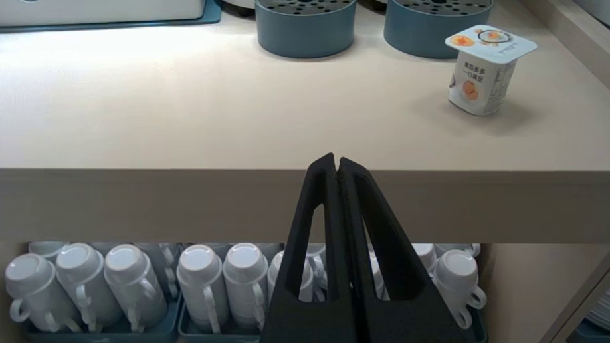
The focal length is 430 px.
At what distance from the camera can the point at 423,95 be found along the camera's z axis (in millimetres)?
447

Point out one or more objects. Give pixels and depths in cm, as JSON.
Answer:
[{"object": "desk", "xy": [139, 117], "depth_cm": 41.1}]

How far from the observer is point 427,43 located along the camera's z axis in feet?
1.648

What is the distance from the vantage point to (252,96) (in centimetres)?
44.3

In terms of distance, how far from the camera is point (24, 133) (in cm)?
39.3

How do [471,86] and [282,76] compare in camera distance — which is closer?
[471,86]

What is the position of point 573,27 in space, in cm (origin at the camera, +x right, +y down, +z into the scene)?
(31.7, -17.0, 52.3)

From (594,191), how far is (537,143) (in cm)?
6.4

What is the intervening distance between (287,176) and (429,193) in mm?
123

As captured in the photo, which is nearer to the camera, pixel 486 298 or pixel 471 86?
pixel 471 86

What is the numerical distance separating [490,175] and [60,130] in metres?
0.381

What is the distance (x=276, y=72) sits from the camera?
1.586ft

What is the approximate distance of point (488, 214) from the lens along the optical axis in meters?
0.393

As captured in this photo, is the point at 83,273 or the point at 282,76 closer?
the point at 282,76

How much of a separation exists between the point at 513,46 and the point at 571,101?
0.101m

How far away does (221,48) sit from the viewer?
528 mm

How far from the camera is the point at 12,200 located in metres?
0.381

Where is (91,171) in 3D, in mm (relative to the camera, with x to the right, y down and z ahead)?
(-177, 0, 357)
